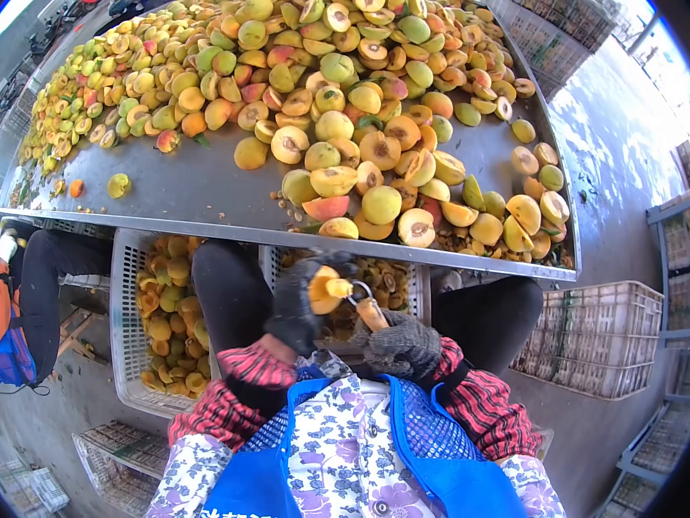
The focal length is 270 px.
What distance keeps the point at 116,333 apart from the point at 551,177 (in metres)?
1.137

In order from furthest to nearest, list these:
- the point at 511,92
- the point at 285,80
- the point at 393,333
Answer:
the point at 511,92
the point at 285,80
the point at 393,333

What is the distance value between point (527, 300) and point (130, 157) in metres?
0.897

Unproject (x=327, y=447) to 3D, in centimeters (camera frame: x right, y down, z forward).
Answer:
(-1.3, 16.9, 19.3)

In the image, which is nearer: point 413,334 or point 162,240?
point 413,334

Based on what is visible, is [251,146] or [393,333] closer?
[393,333]

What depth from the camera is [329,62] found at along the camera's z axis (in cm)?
39.9

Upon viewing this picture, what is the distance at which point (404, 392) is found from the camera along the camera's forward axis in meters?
0.261

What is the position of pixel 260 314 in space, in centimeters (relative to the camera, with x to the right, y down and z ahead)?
(-12.9, 8.6, 38.8)

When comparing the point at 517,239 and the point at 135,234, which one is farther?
the point at 135,234

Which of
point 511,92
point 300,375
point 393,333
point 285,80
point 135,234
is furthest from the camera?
point 135,234

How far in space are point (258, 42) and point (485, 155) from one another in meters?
0.517

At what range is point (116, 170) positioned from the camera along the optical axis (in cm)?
44.4

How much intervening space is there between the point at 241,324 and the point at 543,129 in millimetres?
809

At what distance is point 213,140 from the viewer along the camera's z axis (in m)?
0.464

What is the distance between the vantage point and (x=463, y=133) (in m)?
0.481

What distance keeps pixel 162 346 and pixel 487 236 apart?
0.857 meters

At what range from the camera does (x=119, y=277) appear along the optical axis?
546mm

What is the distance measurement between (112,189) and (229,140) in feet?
1.017

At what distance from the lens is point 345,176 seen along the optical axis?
0.381m

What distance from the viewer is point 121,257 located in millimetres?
562

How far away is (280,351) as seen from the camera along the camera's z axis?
0.299 meters

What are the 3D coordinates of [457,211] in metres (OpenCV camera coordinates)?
(0.182, -0.076, 0.397)
